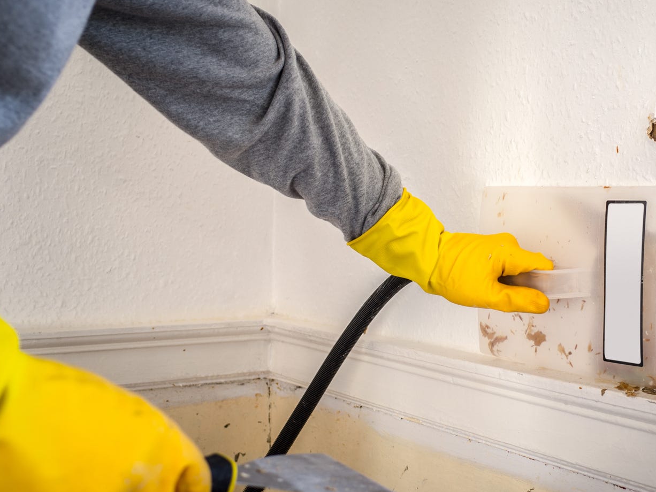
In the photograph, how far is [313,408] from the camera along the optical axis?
109 centimetres

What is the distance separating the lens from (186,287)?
54.2 inches

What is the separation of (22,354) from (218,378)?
88 centimetres

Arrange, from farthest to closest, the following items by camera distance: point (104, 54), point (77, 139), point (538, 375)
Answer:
point (77, 139), point (538, 375), point (104, 54)

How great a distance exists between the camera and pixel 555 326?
2.93 ft

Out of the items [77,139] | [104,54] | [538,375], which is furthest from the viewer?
[77,139]

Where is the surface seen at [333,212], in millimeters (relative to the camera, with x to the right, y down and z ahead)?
(9, -49, 897)

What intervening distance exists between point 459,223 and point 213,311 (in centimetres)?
63

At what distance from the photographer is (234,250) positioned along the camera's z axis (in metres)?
1.43

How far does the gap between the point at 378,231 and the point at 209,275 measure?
59cm

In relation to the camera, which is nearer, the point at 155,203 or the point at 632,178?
the point at 632,178

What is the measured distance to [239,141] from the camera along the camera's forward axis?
0.80m

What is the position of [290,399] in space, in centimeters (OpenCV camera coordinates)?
(-8, 34, 141)

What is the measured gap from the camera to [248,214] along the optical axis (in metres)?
1.45

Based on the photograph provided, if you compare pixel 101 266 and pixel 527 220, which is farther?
pixel 101 266

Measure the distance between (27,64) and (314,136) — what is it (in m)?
0.39

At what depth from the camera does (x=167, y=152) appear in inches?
52.8

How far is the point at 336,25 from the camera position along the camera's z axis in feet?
4.18

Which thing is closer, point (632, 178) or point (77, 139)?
point (632, 178)

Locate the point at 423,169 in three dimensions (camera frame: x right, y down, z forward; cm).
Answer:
(17, -14, 111)

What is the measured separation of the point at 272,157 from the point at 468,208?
1.23 ft

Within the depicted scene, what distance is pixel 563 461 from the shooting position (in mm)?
868

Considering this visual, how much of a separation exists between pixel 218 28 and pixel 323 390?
2.01 feet
